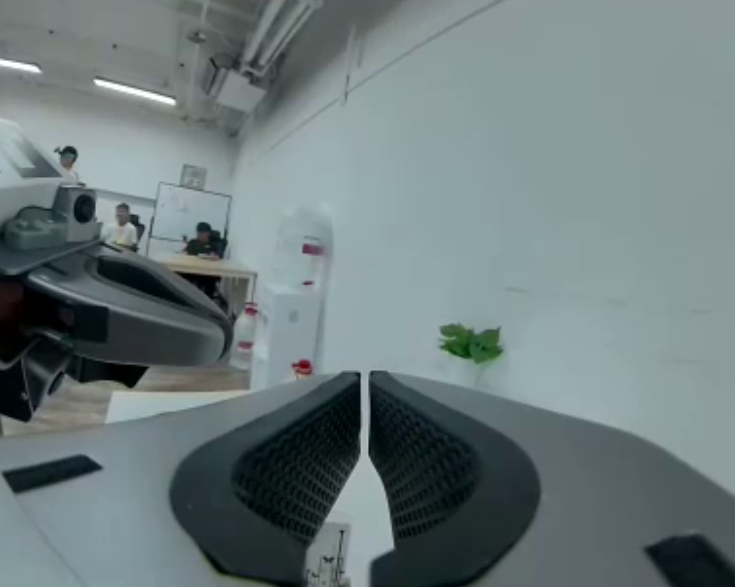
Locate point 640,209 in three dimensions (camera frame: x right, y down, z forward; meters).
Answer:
(0.535, -0.136, 0.434)

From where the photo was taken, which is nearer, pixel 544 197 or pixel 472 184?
pixel 544 197

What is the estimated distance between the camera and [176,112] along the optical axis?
3.48m

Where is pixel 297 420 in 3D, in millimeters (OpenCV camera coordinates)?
(-20, 36, 83)

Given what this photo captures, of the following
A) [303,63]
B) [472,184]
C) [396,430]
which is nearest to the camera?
[396,430]

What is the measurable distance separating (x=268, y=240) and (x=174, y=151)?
119.36 inches

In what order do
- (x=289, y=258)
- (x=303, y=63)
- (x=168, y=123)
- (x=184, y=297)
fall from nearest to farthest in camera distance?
(x=184, y=297), (x=289, y=258), (x=303, y=63), (x=168, y=123)

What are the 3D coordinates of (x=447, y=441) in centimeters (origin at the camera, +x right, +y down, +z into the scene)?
(2.1, 4.0, 7.7)

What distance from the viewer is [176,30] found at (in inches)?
77.13

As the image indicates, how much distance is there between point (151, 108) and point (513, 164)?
5.22 metres

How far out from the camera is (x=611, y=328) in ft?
1.65

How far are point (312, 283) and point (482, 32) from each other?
1311 millimetres

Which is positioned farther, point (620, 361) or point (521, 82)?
point (521, 82)

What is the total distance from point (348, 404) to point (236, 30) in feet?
11.01

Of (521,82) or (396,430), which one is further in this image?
(521,82)

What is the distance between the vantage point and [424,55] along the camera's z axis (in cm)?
90.7

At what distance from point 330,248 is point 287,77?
6.886 ft

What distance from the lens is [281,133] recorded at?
2.28 m

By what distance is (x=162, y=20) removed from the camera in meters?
1.80

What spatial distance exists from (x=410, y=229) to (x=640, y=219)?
69.1 cm

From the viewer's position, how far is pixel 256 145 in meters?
3.01

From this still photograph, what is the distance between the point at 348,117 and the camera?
4.516 ft

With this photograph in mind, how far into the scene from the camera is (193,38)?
1589mm
